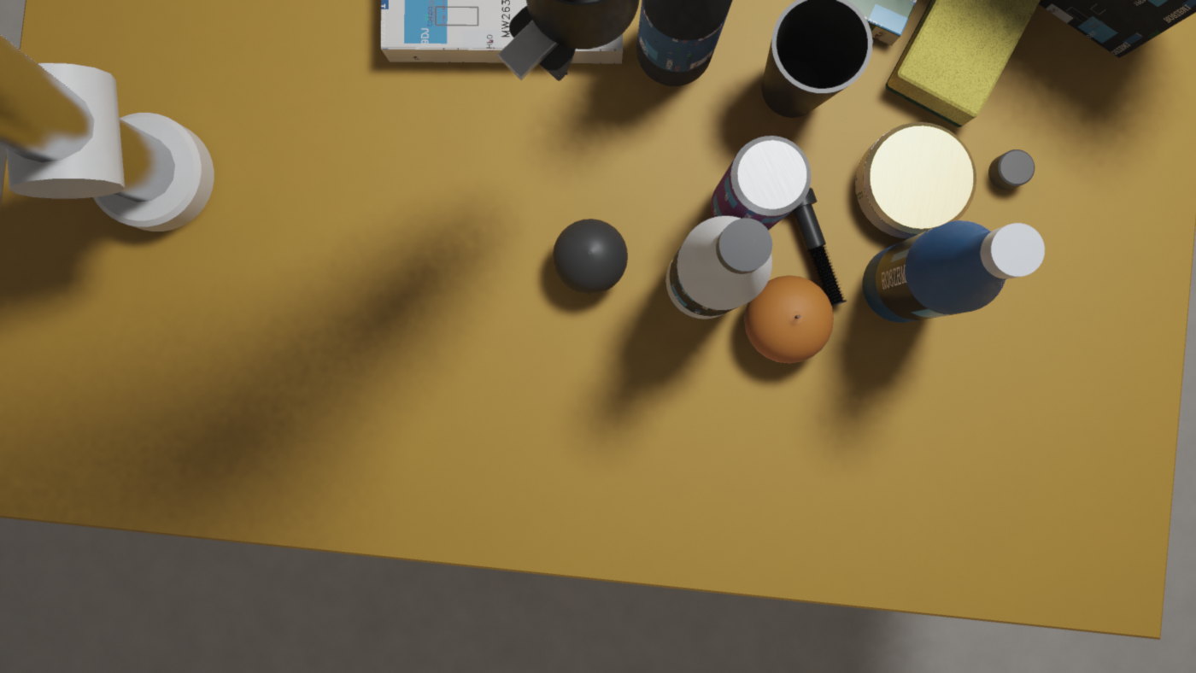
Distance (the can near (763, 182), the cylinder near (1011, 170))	23.6cm
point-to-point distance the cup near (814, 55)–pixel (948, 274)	23.7cm
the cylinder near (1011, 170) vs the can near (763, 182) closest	the can
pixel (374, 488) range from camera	82.4cm
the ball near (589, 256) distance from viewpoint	77.3cm
